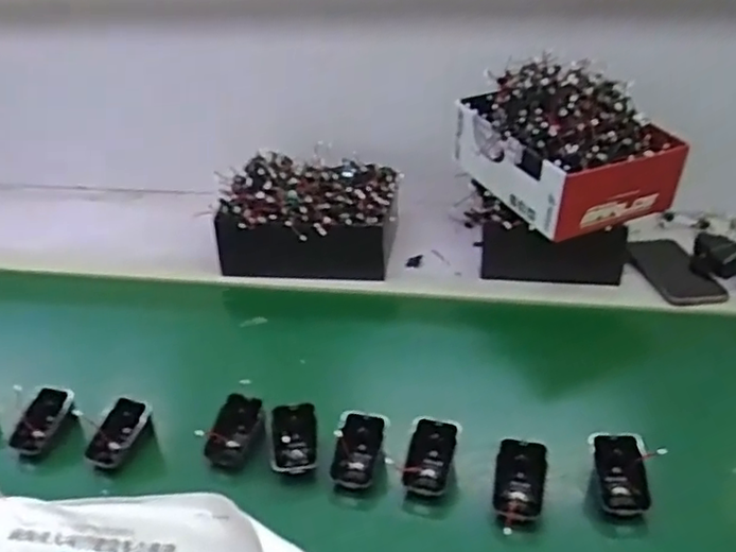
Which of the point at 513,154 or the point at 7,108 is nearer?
the point at 513,154

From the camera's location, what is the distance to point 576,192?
0.82 meters

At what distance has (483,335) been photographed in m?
1.06

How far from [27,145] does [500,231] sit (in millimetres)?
965

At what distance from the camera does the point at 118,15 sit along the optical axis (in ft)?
3.91

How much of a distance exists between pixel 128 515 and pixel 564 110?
25.96 inches

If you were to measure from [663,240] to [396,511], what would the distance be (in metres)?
0.65

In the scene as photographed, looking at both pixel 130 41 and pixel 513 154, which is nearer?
pixel 513 154

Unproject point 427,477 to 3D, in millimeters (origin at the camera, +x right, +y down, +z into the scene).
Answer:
(54, 183, 636)

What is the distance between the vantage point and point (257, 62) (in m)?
1.13

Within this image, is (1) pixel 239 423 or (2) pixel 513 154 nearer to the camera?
(1) pixel 239 423

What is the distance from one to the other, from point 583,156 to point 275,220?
0.40 metres

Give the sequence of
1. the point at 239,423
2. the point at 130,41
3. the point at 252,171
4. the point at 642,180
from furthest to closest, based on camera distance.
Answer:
1. the point at 130,41
2. the point at 252,171
3. the point at 642,180
4. the point at 239,423

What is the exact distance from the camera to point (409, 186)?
3.396 ft

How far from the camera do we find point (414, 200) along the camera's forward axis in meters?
1.04

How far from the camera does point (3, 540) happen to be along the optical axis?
59.6 cm

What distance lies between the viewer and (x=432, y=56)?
0.96m

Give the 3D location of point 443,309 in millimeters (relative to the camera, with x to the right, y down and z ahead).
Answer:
(116, 51, 1072)

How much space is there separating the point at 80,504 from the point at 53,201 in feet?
2.63

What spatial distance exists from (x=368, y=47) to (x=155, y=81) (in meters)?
0.45

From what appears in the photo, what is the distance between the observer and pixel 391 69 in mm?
996

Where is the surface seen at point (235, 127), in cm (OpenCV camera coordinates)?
(-22.9, -25.6, 121.4)

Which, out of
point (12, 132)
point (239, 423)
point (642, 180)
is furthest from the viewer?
point (12, 132)
